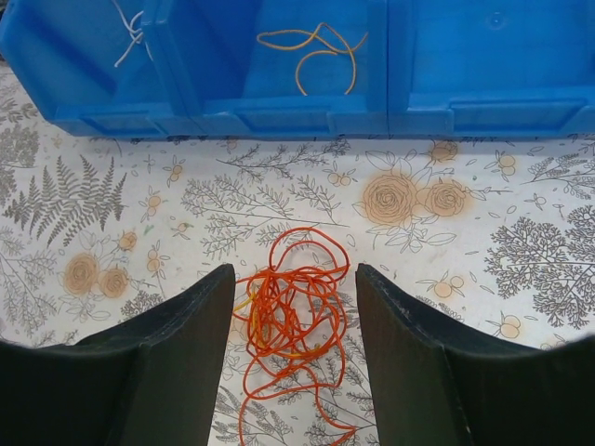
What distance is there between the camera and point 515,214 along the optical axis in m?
0.255

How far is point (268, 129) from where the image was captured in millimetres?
293

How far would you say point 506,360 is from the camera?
0.138 feet

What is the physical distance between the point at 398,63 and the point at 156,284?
25.6cm

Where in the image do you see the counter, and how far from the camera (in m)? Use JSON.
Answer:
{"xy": [484, 269], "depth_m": 0.251}

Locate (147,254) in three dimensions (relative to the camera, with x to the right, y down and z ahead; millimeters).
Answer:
(-136, 24, 328)

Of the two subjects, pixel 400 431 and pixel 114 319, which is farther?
pixel 114 319

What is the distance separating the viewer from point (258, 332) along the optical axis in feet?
0.886

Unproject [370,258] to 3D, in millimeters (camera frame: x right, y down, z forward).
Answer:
(54, 24, 274)

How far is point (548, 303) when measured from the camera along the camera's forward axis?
0.236 m

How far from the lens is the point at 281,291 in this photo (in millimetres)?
284

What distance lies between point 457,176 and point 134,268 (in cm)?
28.3

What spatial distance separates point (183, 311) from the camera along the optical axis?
0.094 m

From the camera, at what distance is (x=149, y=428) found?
69 mm

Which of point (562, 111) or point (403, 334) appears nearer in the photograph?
point (403, 334)

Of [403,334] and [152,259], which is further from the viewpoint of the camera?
[152,259]

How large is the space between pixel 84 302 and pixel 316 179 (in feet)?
0.788

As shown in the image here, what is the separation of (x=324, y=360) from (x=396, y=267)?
8.5 cm
